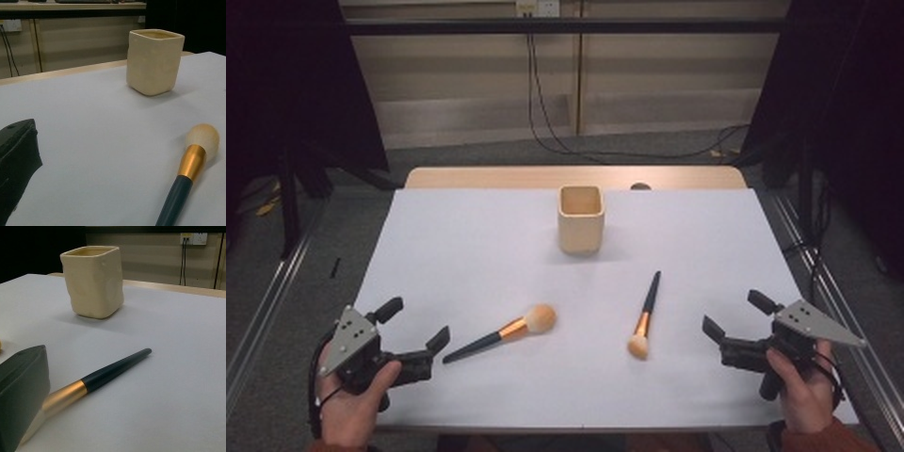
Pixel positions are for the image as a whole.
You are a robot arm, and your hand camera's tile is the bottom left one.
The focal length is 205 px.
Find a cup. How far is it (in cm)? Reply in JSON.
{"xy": [92, 280], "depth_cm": 32.0}
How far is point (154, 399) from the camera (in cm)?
21.0
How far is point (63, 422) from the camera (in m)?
0.195
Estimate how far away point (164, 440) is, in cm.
17.4
